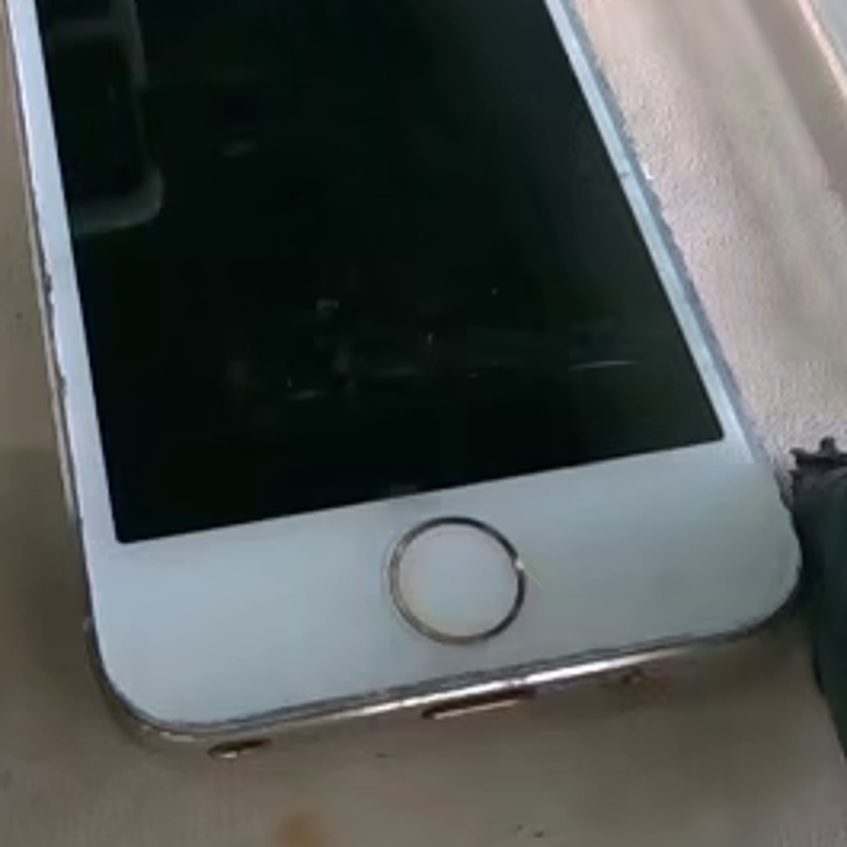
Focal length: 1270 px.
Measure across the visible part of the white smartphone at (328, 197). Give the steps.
Actual size ≈ 5.4 cm
Opposite edges: (37, 248), (629, 146)
Size in the image = √((629 − 37)² + (248 − 146)²) = 601 px
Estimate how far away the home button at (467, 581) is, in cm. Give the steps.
Actual size ≈ 1.0 cm
Opposite edges: (388, 581), (525, 581)
Size in the image = 525 − 388 = 137 px
Distance = focal length × actual size / size in the image = 1270 × 1.0 / 137 = 9.3 cm
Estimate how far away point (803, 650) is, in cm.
10.2
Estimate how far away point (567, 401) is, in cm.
10.2
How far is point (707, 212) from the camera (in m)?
0.123
